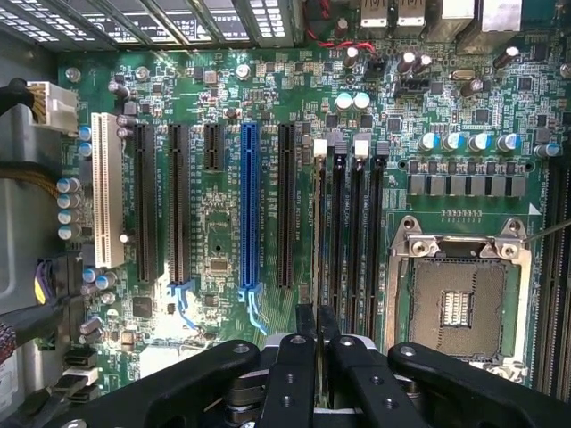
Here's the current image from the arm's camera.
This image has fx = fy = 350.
The spot at (113, 376) is how far from the camera? (in centimetres)
21.5 cm
What's the z-distance of the glossy green motherboard at (219, 200) from the camera? (in centimetres)
20.0 cm
How far does the camera sit from the spot at (237, 220)? (in centimetres)
20.1 cm
Compare the depth of the spot at (134, 348) and the spot at (15, 166). Which is farther?
the spot at (134, 348)
The glossy green motherboard at (219, 200) and the spot at (15, 166): distance? (in centimetres)
10.4 cm
What is the depth value of the spot at (141, 141)? (in centimetres)
19.1 cm
Distance from camera to the spot at (304, 277): does it exceed 10 cm?
yes
